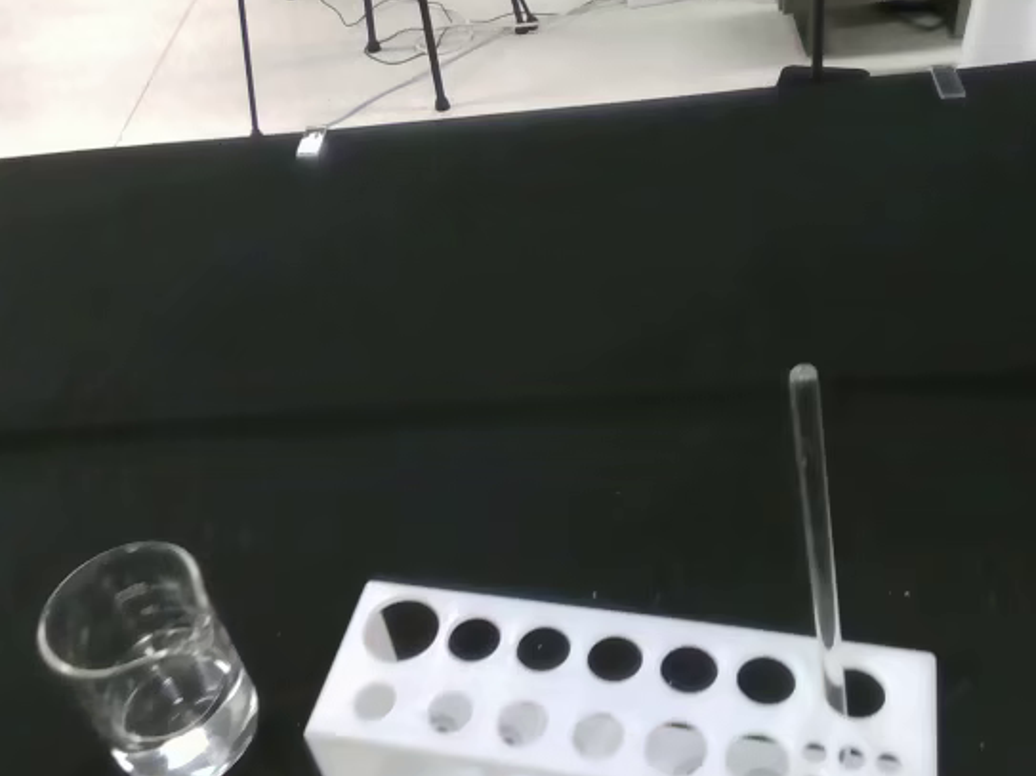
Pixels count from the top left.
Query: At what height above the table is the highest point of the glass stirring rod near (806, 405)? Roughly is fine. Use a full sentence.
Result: The top of the glass stirring rod near (806, 405) is 25 cm above the table.
